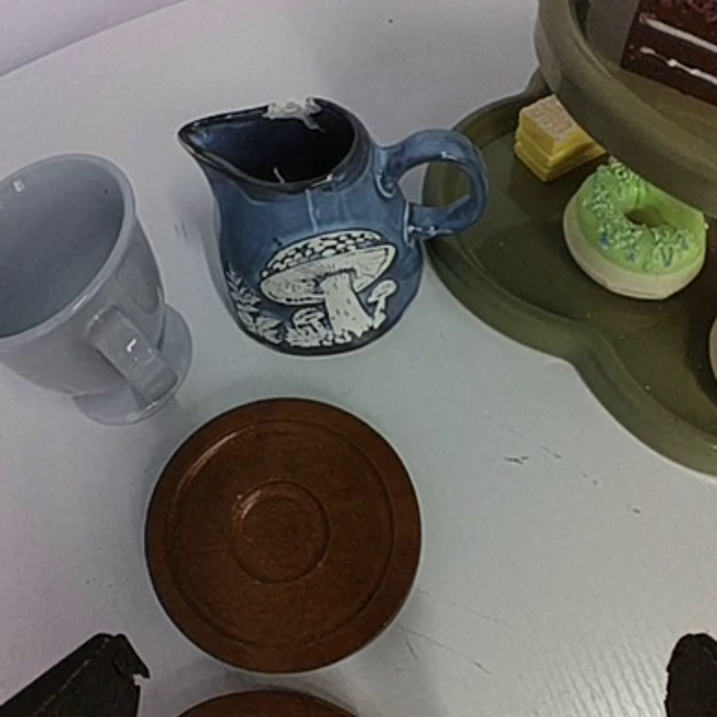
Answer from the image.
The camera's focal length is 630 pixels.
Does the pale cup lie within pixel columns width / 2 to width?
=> No.
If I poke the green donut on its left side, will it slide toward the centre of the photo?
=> No.
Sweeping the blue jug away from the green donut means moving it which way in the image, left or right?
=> Left.
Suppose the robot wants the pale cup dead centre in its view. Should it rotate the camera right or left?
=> Left.
